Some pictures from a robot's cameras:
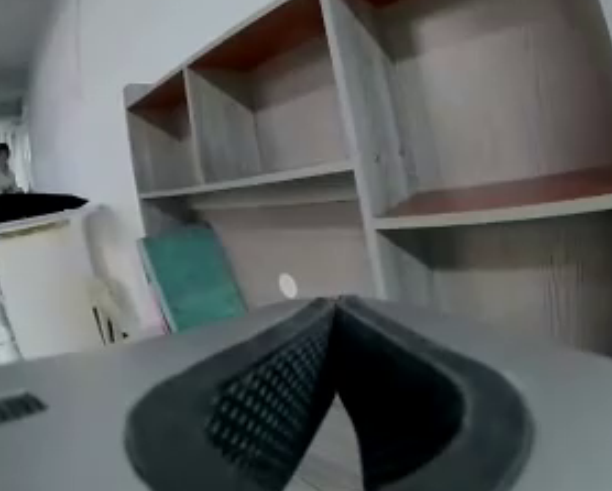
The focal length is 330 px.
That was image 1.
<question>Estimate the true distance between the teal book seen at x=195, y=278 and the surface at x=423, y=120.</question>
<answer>586 mm.</answer>
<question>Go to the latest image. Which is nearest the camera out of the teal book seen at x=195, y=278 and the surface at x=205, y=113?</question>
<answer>The surface at x=205, y=113.</answer>
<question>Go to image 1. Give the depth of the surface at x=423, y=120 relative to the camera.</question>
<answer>389 mm.</answer>
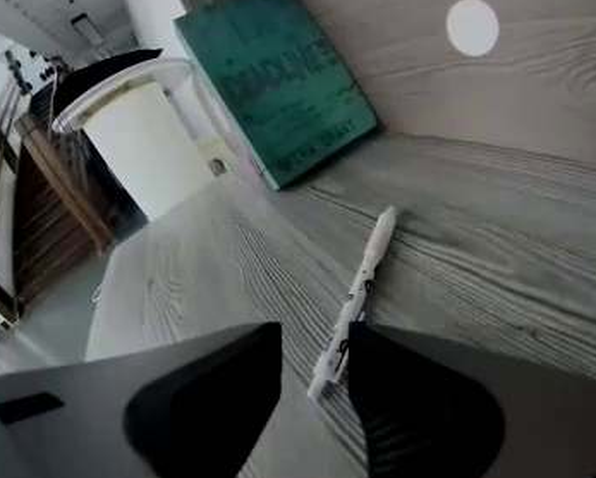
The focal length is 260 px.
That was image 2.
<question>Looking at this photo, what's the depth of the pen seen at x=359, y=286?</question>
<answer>159 mm.</answer>
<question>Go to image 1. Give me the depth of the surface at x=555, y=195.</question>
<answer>244 mm.</answer>
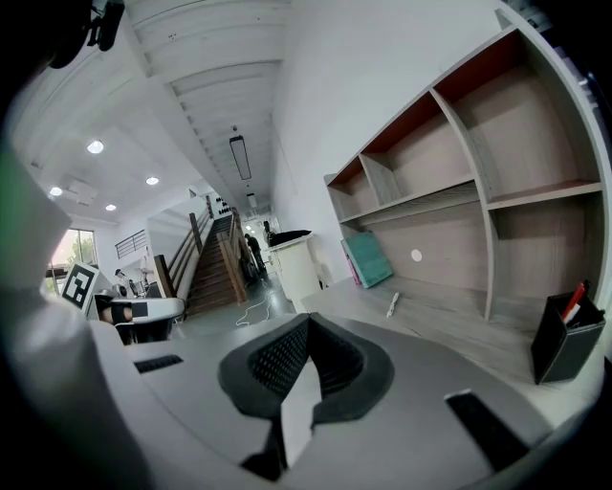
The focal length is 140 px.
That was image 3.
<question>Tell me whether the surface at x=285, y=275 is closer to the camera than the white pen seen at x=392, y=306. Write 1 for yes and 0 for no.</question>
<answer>0</answer>
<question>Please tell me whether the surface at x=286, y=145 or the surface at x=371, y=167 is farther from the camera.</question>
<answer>The surface at x=286, y=145.</answer>
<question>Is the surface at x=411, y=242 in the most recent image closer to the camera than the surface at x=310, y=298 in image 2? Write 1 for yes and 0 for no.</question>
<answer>0</answer>
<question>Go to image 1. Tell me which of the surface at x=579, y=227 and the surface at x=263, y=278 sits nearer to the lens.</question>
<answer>The surface at x=579, y=227.</answer>
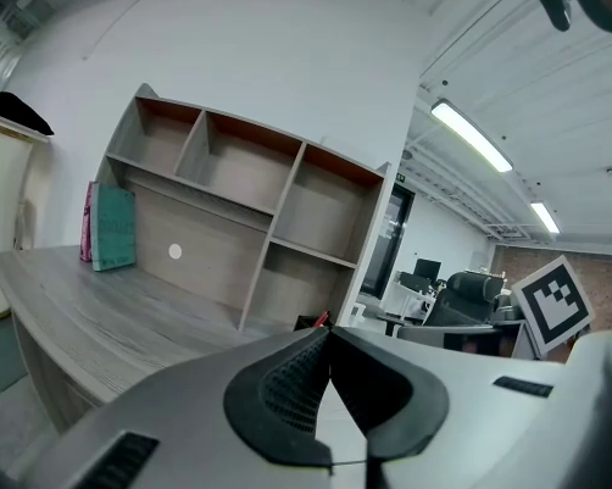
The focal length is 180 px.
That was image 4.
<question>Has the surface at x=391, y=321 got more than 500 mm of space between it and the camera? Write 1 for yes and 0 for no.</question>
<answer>1</answer>
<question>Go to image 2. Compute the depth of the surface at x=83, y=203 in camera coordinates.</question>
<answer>1940 mm.</answer>
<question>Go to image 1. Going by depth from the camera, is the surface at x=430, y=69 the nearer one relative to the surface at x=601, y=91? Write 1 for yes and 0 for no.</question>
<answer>0</answer>
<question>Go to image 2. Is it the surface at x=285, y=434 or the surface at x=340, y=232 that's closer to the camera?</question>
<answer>The surface at x=285, y=434.</answer>
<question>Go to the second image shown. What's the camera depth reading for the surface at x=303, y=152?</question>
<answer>293 mm.</answer>
